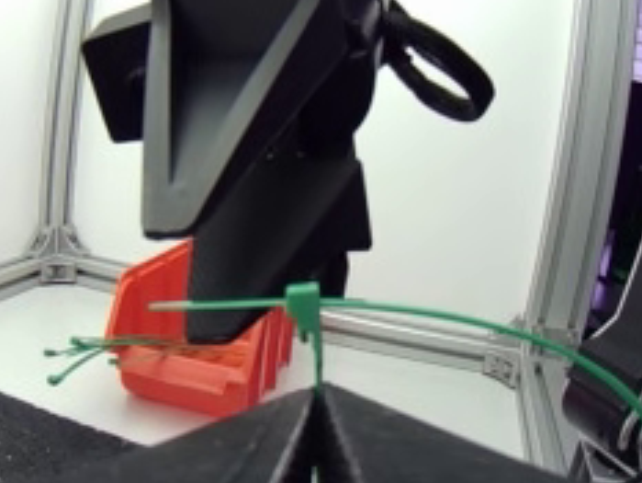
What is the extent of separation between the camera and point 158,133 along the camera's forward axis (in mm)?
129

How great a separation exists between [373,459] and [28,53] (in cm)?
89.5

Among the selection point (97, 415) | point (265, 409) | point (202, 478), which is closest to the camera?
point (202, 478)

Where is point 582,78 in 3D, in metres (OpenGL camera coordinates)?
(0.316, 0.195, -0.690)

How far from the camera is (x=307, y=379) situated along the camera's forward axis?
694mm

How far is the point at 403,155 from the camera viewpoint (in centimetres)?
78.6

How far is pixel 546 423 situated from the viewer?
22.39 inches

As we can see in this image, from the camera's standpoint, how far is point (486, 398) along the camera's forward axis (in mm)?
697

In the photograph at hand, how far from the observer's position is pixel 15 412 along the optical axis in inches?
19.30

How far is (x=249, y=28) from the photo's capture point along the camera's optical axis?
152 millimetres

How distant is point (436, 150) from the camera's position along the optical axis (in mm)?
775

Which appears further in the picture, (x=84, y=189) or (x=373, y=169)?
(x=84, y=189)

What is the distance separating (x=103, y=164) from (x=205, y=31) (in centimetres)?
79.0

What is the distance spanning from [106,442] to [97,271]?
44.9cm

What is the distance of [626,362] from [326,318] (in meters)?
0.485

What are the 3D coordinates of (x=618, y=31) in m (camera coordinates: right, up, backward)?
(0.362, 0.253, -0.668)

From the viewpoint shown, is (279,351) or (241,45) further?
(279,351)

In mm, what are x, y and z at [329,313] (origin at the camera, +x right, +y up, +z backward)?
(11, -94, -814)

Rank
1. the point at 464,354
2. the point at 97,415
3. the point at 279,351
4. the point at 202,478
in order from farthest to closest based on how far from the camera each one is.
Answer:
the point at 464,354 > the point at 279,351 > the point at 97,415 > the point at 202,478

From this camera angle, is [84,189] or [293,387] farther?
[84,189]

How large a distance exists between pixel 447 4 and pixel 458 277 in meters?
0.351

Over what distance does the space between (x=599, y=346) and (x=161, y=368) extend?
365 millimetres

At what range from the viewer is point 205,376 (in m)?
0.533
